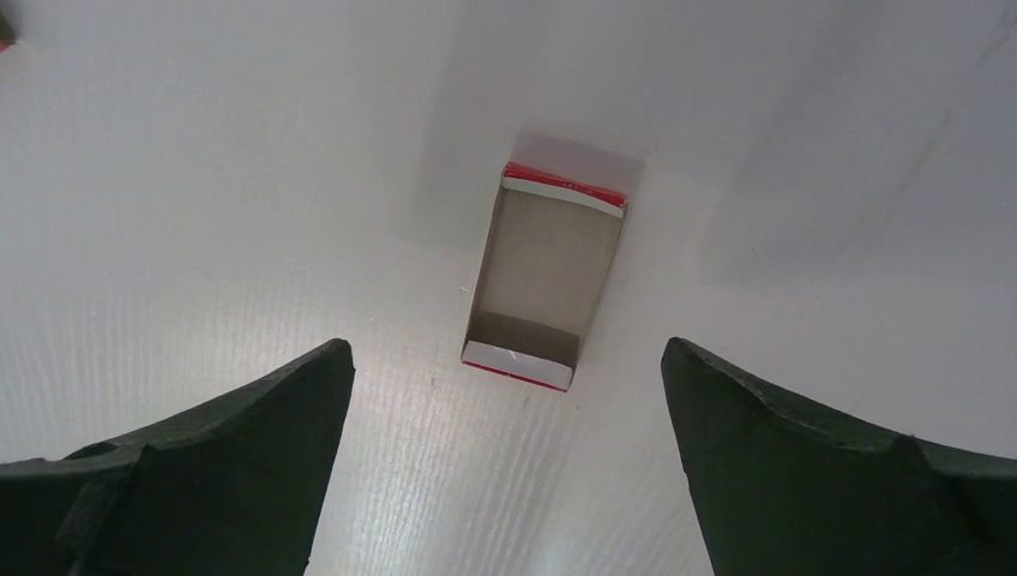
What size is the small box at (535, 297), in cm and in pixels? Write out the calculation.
True size ≈ 6.8 cm
Edges: (514, 377), (568, 179)
Size in pixels = √((568 - 514)² + (377 - 179)²) = 205 px
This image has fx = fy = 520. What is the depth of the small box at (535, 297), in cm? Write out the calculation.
Depth = focal length × true size / size in pixels = 520 × 6.8 / 205 = 17.2 cm
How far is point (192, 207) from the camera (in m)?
0.176
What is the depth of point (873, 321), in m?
0.162
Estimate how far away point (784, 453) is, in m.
0.083
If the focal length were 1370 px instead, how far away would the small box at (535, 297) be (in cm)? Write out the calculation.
Depth = focal length × true size / size in pixels = 1370 × 6.8 / 205 = 45.4 cm
